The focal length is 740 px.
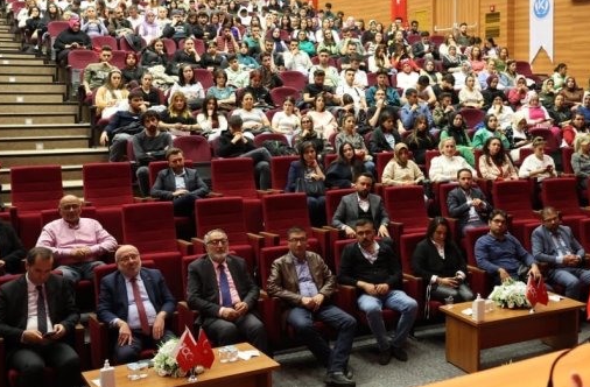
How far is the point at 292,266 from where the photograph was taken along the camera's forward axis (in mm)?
4418

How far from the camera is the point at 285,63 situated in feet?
30.8

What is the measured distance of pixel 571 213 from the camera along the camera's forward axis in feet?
19.9

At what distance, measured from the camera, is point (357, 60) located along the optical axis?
9818mm

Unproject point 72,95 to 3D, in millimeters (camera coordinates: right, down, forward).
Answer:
(-2287, -1029, 8030)

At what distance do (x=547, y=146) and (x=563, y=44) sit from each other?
12.9 ft

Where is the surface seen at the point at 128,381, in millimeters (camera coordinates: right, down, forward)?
(-706, 808, 3336)

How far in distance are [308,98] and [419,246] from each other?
3117 mm

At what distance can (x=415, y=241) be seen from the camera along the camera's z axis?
5.06 meters

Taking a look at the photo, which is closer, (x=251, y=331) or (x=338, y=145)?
(x=251, y=331)

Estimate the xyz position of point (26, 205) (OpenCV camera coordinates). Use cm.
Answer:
(-182, 8, 535)

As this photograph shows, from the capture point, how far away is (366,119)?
24.5ft

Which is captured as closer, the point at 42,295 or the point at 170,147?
the point at 42,295

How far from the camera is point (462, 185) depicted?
570 centimetres

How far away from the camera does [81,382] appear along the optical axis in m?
3.86

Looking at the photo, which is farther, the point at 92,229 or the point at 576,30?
the point at 576,30

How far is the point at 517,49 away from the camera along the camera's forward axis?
11.4 metres

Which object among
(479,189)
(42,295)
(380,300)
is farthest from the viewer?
(479,189)

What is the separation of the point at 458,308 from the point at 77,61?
5363mm

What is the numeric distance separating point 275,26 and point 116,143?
5.78m

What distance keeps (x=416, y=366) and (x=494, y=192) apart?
216cm

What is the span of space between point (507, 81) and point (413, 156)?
11.2 feet

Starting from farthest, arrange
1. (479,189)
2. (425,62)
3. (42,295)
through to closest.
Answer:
(425,62) > (479,189) > (42,295)
